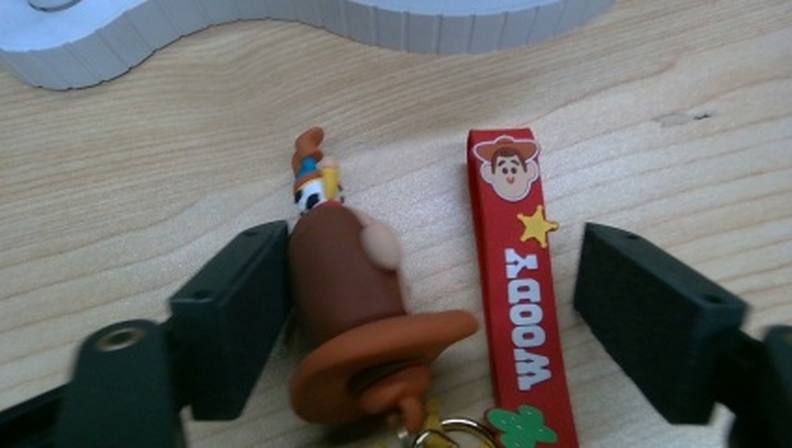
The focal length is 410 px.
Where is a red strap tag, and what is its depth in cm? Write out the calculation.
Pixel: (512, 226)
Edge pixels: (482, 293), (552, 286)
Size in the image = √((552 − 482)² + (293 − 286)²) = 70 px
Real size ≈ 1.7 cm
Distance from the camera = focal length × real size / size in the image = 410 × 1.7 / 70 = 10.0 cm
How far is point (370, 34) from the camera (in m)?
0.133
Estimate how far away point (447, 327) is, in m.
0.070
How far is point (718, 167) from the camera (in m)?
0.118
